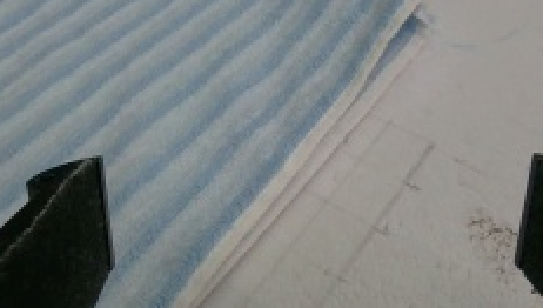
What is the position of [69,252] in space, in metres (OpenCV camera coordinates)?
(-0.034, 0.017, 0.085)

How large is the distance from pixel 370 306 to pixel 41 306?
0.113 metres

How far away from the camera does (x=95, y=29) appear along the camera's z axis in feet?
0.862

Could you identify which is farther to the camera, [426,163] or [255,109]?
[255,109]

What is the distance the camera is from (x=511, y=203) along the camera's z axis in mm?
186

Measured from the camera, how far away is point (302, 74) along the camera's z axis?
23.0 centimetres

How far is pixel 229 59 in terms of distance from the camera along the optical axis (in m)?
0.243

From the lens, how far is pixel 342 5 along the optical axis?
0.241 meters

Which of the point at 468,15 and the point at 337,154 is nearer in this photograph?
the point at 337,154

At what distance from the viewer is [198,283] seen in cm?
16.9

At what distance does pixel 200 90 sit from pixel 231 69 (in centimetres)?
1.9

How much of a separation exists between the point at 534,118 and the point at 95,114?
184 millimetres

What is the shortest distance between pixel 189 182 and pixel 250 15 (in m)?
0.109

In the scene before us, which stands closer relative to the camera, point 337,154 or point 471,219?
point 471,219

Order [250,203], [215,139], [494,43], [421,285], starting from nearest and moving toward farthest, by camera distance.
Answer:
[421,285] → [250,203] → [215,139] → [494,43]

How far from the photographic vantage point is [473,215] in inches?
7.21

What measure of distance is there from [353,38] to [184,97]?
3.12 inches

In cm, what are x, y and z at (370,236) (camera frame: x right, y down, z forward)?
(3.4, 2.9, 17.9)

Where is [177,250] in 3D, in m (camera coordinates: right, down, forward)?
(-0.033, 0.033, 0.176)

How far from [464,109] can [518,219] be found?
56mm

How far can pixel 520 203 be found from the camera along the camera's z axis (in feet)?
0.608

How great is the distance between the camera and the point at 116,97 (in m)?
0.225

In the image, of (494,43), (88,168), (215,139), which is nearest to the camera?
(88,168)
